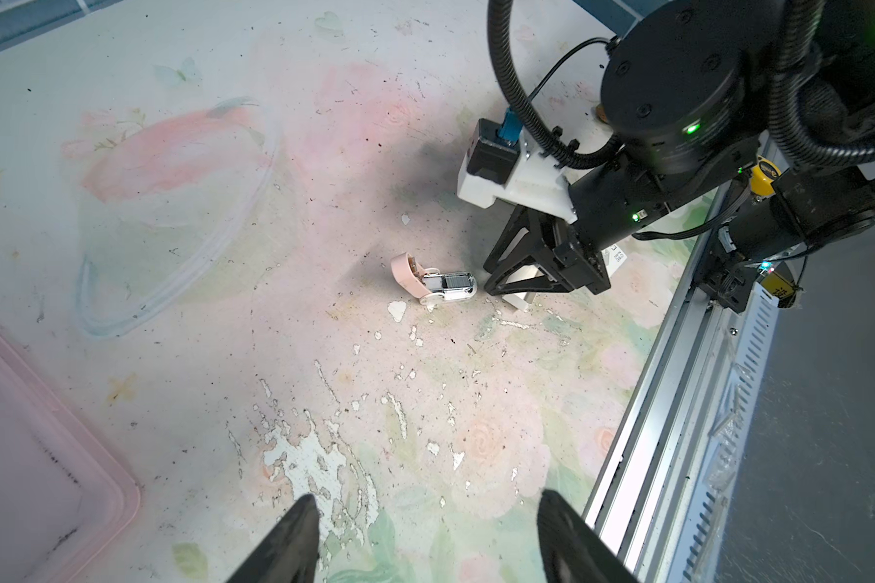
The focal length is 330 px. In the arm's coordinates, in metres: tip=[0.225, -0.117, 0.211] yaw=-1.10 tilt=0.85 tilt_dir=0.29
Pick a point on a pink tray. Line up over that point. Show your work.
Pink tray: pixel (51, 491)
Spot straight below the gripper: (376, 470)
Error right in the picture ~ -0.214 m
Error up in the picture ~ -0.007 m
Picture right, in the arm's axes = (cos(yaw), sin(yaw)) = (cos(-1.10), sin(-1.10)) = (0.454, -0.891)
Picture up, in the arm's axes = (-sin(yaw), cos(yaw)) = (0.891, 0.454)
Move = error right * picture right + error up * picture up = -0.214 * (0.454, -0.891) + (-0.007) * (0.891, 0.454) = (-0.103, 0.187) m
New position = tip + move = (0.225, -0.117) + (-0.103, 0.187) = (0.122, 0.070) m
Length of the move = sqrt((-0.103)**2 + 0.187**2) = 0.213 m
Lined up already (within 0.02 m)? 0.213 >= 0.02, so no
